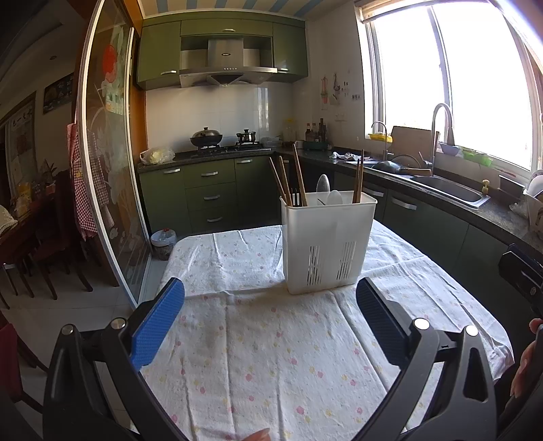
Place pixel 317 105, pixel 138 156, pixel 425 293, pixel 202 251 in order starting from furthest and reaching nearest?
pixel 317 105 > pixel 138 156 > pixel 202 251 > pixel 425 293

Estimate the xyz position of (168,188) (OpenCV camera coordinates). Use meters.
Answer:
(-0.888, -0.300, 1.666)

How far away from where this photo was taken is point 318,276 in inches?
12.78

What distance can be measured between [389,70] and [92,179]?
210.8 cm

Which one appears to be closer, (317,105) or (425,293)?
(425,293)

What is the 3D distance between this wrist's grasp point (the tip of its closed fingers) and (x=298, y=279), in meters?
0.20

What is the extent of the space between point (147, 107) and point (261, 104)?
4.323 feet

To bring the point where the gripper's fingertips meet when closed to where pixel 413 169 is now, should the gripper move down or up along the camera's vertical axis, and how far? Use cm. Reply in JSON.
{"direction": "up", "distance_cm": 30.0}

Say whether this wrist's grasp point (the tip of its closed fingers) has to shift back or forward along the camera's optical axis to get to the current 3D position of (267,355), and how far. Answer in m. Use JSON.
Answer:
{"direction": "forward", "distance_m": 0.102}

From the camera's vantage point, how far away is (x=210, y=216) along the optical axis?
191.6cm

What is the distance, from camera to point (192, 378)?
19.3cm

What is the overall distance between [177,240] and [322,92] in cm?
208.3

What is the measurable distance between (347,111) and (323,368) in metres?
1.93

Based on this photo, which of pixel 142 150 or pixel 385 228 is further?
pixel 142 150

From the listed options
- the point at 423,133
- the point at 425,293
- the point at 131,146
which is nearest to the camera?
the point at 425,293

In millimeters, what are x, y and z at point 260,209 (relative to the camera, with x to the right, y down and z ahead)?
(-90, -129, 2082)

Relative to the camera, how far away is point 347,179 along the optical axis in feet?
3.41

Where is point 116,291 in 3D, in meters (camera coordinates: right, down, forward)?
(-1.185, 0.532, 1.228)

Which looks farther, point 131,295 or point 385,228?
point 131,295

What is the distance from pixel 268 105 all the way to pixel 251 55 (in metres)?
0.69

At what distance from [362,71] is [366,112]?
381 millimetres

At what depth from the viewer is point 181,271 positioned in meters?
0.40

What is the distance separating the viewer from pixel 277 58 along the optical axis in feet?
5.46

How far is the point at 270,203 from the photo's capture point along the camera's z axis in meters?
2.10

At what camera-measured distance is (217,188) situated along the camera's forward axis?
6.030 feet

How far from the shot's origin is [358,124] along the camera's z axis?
153.4cm

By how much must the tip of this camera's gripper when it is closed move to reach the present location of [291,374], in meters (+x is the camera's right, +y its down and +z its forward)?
(0.026, 0.150, 0.074)
